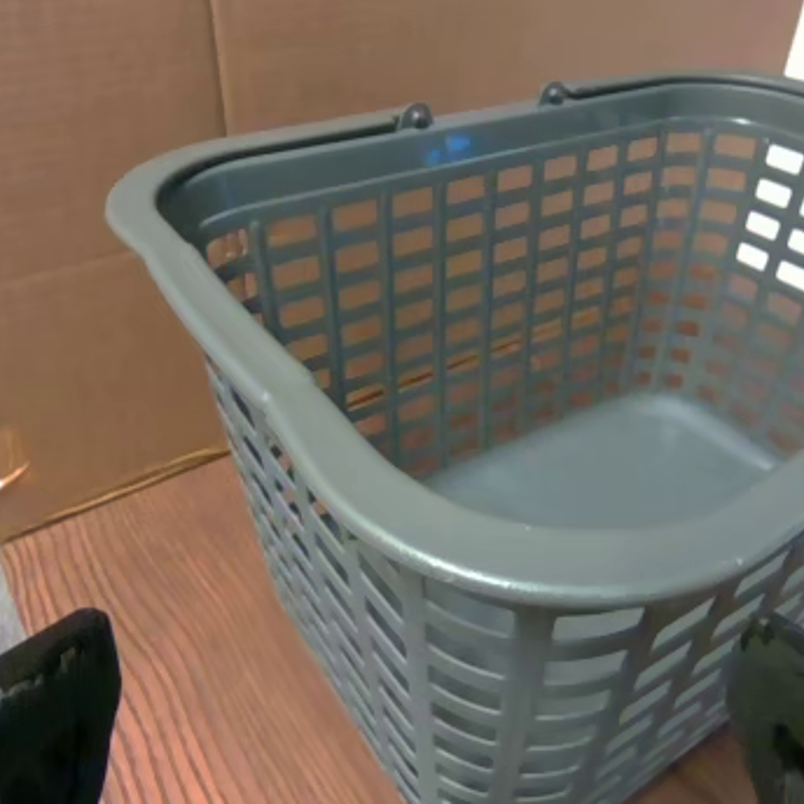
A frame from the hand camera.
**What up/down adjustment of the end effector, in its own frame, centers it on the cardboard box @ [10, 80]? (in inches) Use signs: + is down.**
-1.7

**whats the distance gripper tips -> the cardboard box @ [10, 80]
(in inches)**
15.9

